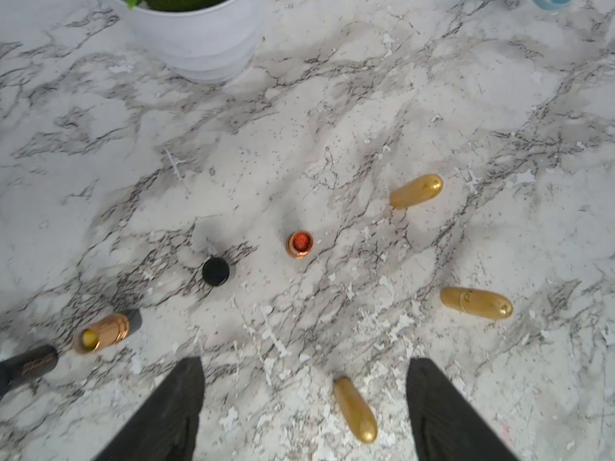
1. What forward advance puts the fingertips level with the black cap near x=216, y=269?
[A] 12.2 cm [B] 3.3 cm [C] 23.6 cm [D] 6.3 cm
A
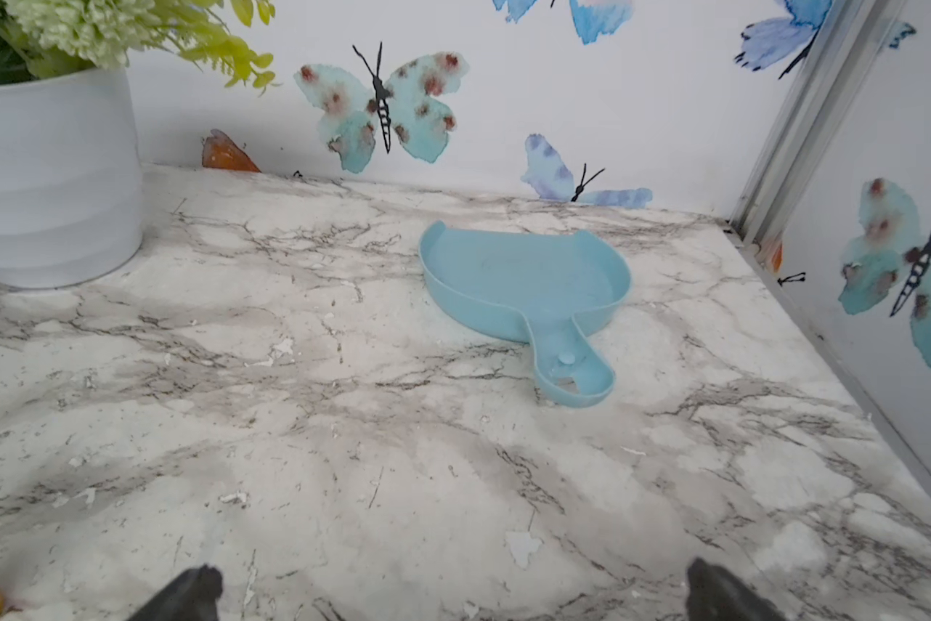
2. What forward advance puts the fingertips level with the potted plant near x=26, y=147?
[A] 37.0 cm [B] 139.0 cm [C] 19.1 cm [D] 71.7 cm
C
